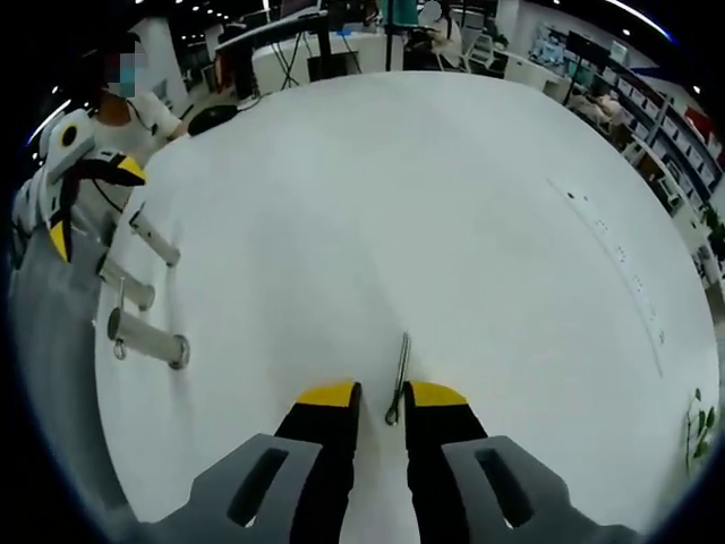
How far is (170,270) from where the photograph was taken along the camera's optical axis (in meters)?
0.161

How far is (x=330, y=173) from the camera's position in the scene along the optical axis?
209 mm

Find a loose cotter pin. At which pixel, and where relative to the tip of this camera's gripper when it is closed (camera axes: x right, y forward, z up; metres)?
[401,374], offset (0.011, 0.001, 0.008)

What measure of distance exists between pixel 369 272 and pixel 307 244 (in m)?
0.052

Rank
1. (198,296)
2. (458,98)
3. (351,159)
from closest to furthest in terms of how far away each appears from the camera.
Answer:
(198,296)
(351,159)
(458,98)

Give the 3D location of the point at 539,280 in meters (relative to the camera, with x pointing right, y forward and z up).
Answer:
(0.129, 0.155, -0.002)

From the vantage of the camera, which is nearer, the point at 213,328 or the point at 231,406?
the point at 231,406

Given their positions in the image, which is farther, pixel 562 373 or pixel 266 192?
pixel 266 192

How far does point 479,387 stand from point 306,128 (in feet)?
1.079

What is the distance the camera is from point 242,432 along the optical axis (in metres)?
0.107

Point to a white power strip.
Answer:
[617,254]

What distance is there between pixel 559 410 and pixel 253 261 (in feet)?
0.807

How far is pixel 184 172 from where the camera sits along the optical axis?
23.8 centimetres

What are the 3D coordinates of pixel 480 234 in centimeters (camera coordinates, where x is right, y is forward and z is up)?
(8.4, 17.4, 3.5)

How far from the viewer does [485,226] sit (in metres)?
0.178

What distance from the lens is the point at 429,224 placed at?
0.582ft

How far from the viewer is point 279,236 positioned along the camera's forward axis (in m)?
0.174

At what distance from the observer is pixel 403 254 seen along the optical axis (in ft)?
0.541

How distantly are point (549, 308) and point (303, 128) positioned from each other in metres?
0.333
